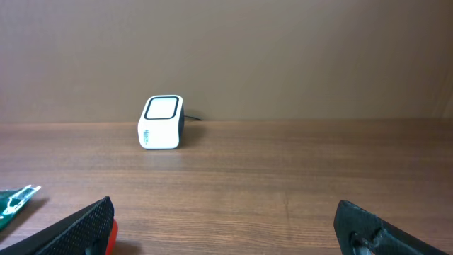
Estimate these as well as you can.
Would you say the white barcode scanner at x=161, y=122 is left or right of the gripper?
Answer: left
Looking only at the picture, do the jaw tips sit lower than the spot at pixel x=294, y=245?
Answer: no
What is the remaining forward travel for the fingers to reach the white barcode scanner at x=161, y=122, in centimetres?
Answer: 38.0 centimetres
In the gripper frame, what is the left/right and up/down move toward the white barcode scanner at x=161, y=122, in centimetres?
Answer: 13.9 centimetres to the left, then 12.6 centimetres down
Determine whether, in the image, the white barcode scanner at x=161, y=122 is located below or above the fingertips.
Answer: above
